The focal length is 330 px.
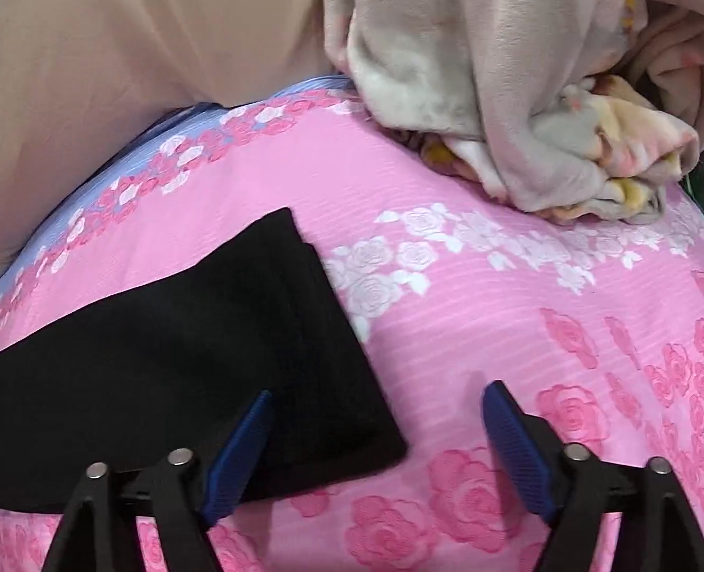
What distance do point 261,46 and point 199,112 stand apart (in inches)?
5.23

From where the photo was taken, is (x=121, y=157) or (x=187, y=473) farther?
(x=121, y=157)

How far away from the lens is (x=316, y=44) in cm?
32.1

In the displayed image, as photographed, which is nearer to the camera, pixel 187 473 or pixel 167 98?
pixel 187 473

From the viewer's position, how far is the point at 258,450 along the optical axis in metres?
0.100

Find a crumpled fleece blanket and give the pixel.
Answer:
[533,109]

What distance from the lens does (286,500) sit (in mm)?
104

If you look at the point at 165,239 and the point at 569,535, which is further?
the point at 165,239

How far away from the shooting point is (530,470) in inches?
2.71

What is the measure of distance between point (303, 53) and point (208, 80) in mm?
123

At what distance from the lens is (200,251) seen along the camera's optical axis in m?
0.228

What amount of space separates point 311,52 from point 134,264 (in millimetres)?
314

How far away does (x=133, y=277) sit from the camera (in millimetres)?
230

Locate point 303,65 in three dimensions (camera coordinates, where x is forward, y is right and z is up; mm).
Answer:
(341, -68, 277)

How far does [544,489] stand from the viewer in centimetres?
5.9

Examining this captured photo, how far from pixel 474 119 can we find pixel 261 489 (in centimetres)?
29.0

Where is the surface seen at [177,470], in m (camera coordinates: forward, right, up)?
(0.066, -0.047, -0.047)

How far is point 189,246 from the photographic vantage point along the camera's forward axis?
23.4 cm
